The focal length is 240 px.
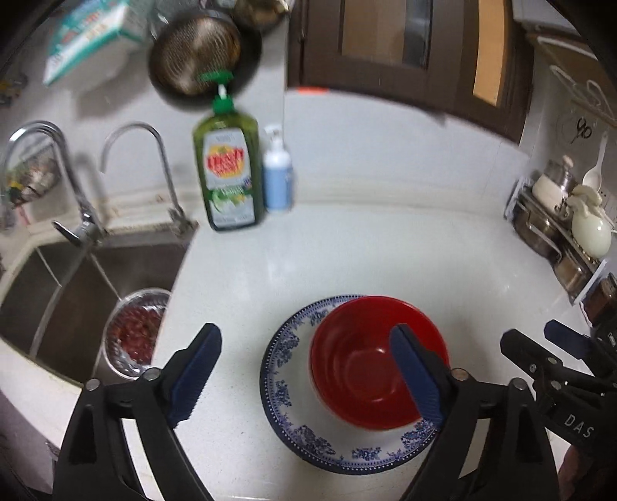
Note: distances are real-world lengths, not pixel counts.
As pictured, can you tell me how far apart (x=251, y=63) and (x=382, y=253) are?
0.416 m

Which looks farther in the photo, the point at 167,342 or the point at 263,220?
the point at 263,220

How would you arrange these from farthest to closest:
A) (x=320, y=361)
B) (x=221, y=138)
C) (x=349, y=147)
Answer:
(x=349, y=147)
(x=221, y=138)
(x=320, y=361)

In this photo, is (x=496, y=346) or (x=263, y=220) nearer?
(x=496, y=346)

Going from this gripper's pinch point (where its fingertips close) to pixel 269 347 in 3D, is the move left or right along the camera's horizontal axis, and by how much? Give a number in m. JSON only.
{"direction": "left", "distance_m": 0.039}

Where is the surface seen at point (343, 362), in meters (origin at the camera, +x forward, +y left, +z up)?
(0.207, -0.035, -0.094)

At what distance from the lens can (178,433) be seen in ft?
0.578

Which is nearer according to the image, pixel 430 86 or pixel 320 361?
pixel 320 361

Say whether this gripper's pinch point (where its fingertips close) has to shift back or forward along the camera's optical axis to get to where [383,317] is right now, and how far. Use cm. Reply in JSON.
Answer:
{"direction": "forward", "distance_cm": 8.1}

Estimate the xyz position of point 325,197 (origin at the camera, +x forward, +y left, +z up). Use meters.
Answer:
(0.505, -0.042, 0.141)

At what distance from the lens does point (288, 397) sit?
0.672 ft

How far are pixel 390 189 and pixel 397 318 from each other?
38.4cm

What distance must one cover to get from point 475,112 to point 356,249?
1.732 feet

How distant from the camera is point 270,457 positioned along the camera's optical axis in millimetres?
172

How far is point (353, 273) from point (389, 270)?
0.064 metres

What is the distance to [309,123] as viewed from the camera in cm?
40.5

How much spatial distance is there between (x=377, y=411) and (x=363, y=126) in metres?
0.473

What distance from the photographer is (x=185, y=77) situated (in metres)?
0.267

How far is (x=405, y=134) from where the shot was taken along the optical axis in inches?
16.63

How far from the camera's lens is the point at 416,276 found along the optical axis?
14.28 inches

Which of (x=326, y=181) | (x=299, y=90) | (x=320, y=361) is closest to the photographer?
(x=320, y=361)

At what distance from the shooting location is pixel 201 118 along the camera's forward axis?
0.365 metres

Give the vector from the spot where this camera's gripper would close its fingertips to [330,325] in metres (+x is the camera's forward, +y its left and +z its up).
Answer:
(0.061, -0.020, -0.018)

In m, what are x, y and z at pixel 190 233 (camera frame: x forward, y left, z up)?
(0.440, 0.237, 0.059)

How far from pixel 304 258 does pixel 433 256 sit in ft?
0.797

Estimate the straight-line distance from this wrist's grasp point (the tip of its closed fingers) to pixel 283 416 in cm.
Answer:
12.5

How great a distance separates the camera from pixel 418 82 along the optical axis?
330 mm
